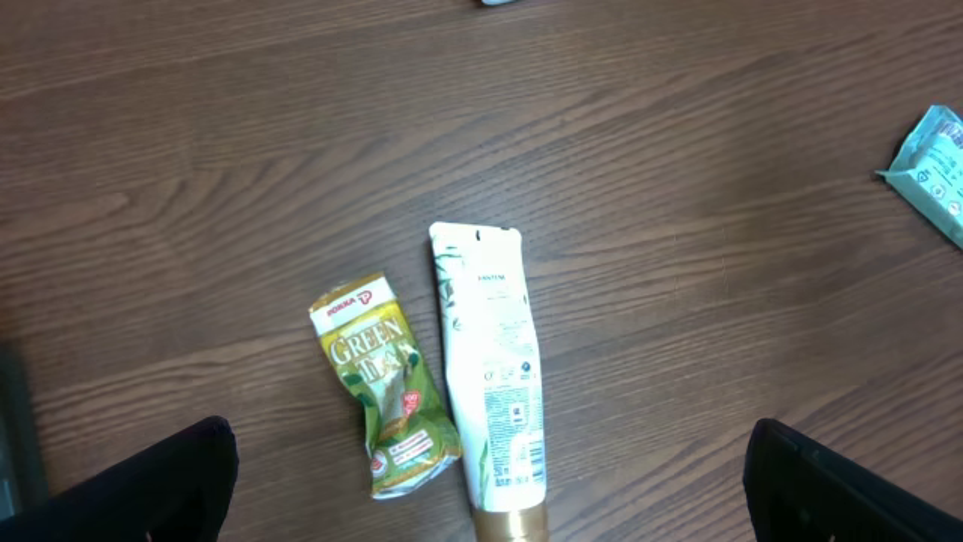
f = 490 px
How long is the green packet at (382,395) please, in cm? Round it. about 13 cm
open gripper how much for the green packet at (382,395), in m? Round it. about 0.05 m
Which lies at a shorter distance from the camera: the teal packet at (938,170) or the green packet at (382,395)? the green packet
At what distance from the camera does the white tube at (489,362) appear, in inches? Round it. about 13 in
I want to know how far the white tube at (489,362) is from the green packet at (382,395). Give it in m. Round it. about 0.07 m
